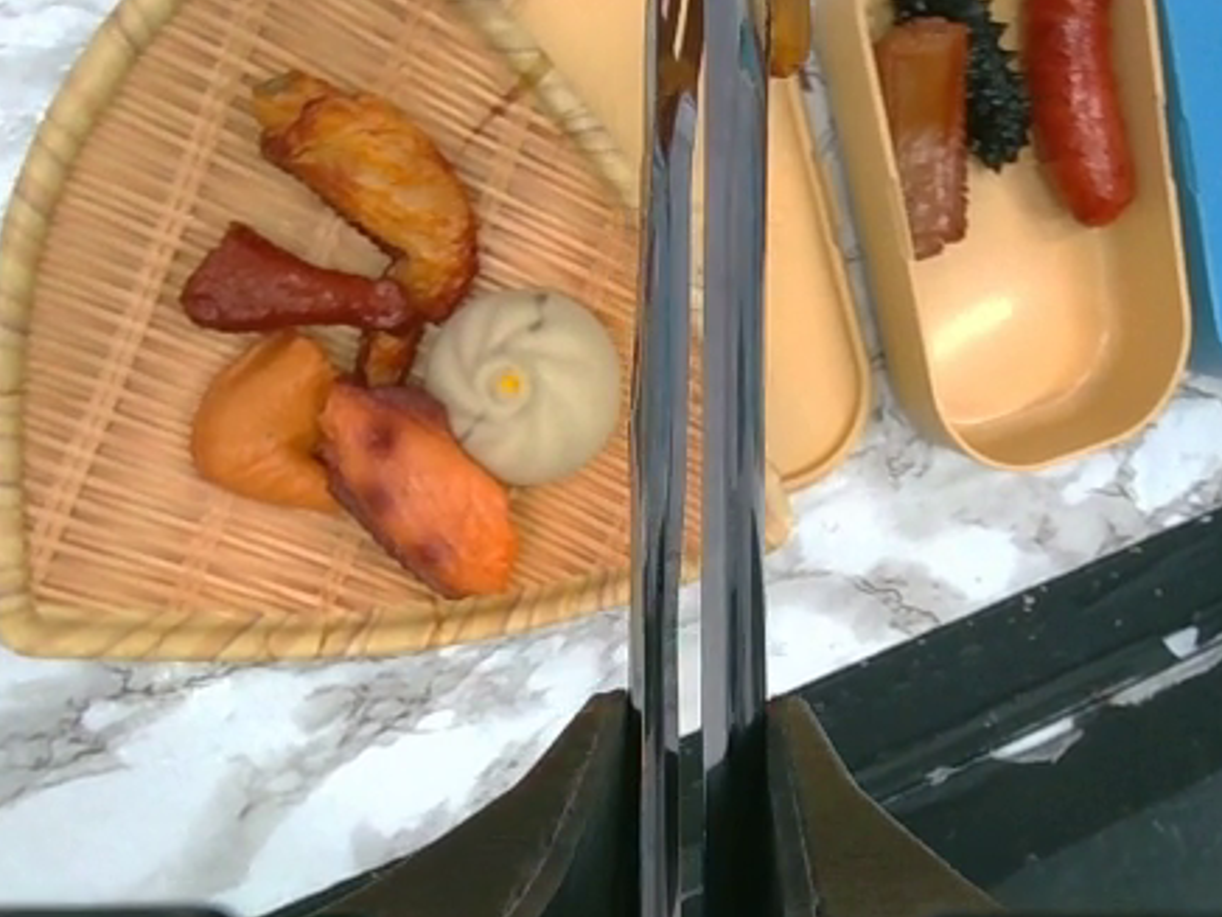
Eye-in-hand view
The food near 522,368 — how wide is it in reality? No need to be exact. Say it as you would aloud.
six centimetres

From where this photo was taken, how far away is the food near 522,368? No need to be exact. Say it as you would aloud.
thirty-two centimetres

Camera-to-woven tray near 121,559 range? No need to be exact. Say it as you would aloud.
thirty-two centimetres

